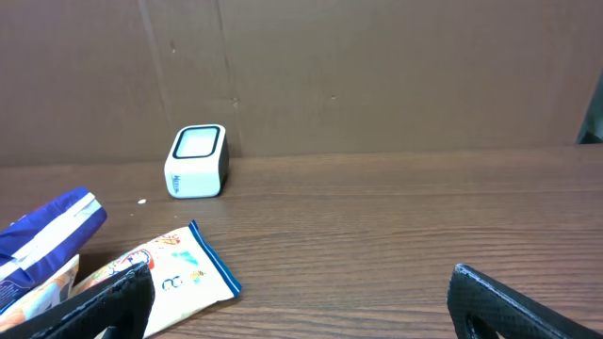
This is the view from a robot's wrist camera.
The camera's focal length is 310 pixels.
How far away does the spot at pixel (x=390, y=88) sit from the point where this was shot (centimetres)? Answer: 57.9 centimetres
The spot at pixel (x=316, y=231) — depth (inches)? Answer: 16.1 inches
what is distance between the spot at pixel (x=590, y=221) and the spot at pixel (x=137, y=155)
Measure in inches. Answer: 31.3 inches
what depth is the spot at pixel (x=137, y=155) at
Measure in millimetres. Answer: 679 millimetres
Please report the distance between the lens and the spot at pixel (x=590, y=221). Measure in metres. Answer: 0.388 metres
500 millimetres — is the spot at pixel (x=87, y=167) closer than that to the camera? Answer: no
